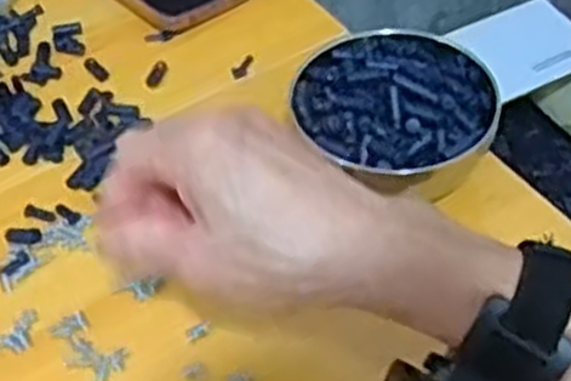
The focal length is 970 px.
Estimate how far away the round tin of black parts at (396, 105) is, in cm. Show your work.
Edges: (289, 106), (501, 106)
Actual size: about 11.6 cm
Size in pixels = 501 - 289 = 212 px
Depth = focal length * actual size / size in pixels = 970 * 11.6 / 212 = 53.1 cm
